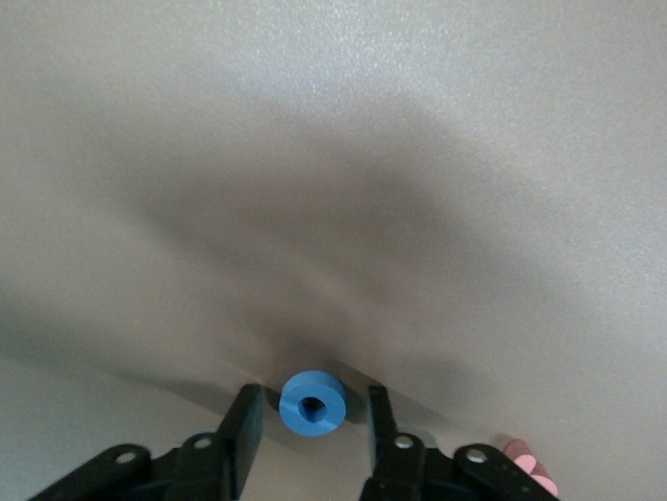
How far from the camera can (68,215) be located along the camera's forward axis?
13.7 cm

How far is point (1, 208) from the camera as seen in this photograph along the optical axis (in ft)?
0.449

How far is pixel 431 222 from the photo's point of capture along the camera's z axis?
0.137 metres

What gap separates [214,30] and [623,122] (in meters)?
0.129

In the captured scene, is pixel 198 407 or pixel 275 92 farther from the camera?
pixel 198 407

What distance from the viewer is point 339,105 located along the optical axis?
0.125 metres

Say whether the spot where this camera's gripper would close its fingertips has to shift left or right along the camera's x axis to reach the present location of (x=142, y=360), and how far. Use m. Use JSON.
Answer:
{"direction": "left", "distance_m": 0.065}

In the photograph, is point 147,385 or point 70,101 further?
point 147,385

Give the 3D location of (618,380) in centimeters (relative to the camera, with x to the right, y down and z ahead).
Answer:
(11.1, 4.9, 15.7)

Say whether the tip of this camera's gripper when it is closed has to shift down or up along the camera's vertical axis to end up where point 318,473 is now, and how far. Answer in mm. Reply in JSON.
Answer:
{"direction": "down", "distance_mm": 33}

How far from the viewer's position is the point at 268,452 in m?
0.171

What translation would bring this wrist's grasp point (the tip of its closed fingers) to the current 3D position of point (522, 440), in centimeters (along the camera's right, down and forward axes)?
(8.8, 1.5, 0.2)

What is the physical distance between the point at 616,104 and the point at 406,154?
0.066 m

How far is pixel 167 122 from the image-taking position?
0.417ft

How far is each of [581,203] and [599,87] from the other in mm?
36

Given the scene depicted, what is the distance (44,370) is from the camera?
0.158 meters

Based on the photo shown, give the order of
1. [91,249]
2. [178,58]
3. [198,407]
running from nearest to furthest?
[178,58] → [91,249] → [198,407]

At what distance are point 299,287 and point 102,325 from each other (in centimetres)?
7.7

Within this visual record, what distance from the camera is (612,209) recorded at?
135 mm

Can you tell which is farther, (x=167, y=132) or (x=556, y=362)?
(x=556, y=362)

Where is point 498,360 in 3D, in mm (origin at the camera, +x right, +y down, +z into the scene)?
(62, 41, 155)

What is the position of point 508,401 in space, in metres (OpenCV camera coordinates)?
(0.069, 0.059, 0.161)

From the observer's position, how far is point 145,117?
12.6 centimetres

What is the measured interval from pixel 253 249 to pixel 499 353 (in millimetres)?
100

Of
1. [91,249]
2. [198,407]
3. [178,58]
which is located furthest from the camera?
[198,407]

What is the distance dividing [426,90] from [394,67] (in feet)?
0.039

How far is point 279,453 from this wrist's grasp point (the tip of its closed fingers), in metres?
0.027
